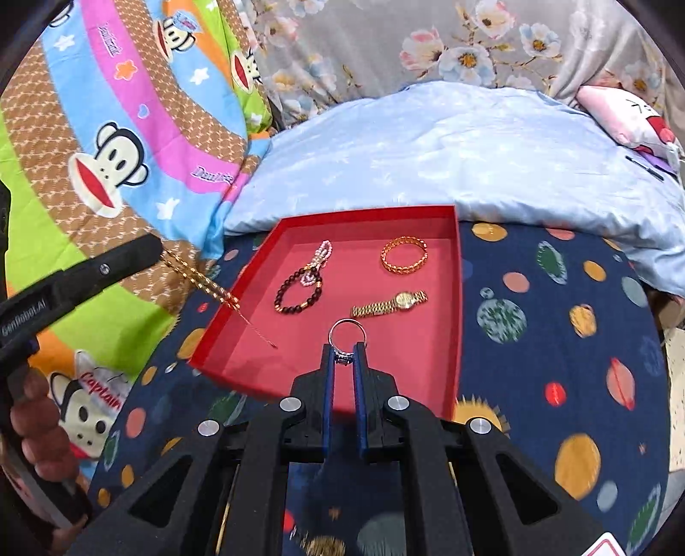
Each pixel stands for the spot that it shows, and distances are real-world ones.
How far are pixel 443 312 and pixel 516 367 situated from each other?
9.1 cm

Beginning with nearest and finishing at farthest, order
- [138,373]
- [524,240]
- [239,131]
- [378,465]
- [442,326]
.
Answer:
[378,465] < [442,326] < [524,240] < [138,373] < [239,131]

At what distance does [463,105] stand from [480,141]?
0.37m

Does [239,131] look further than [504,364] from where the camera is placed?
Yes

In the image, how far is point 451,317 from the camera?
238 millimetres

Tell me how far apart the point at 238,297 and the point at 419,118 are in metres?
0.68

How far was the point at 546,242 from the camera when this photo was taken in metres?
0.26

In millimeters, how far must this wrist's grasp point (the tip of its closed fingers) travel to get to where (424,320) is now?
140

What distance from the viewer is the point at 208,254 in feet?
1.48

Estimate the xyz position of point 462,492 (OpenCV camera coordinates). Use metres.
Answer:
(0.034, 0.059, 0.053)

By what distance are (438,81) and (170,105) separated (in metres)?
0.92

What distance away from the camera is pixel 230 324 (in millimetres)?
281

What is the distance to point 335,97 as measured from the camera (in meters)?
0.90

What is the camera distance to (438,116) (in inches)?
23.75

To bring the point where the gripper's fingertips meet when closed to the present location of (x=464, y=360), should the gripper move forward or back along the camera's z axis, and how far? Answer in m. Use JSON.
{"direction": "forward", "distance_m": 0.078}

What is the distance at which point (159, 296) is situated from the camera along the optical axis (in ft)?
1.19

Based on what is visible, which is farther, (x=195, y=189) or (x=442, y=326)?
(x=195, y=189)

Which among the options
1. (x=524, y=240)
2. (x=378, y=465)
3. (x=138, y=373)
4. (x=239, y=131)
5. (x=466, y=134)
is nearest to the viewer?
(x=378, y=465)

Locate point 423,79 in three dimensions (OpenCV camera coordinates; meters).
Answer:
(0.307, -0.803, 0.754)

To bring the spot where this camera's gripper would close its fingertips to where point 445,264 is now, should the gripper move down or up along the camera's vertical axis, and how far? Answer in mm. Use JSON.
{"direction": "up", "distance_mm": 63}

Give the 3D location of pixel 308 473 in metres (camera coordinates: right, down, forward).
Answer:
(-0.028, 0.150, 0.176)

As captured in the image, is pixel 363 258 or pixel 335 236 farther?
pixel 335 236

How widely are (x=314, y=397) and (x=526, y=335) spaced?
0.697ft

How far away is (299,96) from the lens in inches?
35.93

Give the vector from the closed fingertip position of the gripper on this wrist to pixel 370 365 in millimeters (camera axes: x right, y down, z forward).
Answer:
(23, 33, 101)

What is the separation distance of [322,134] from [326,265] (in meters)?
0.57

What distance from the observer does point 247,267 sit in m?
0.31
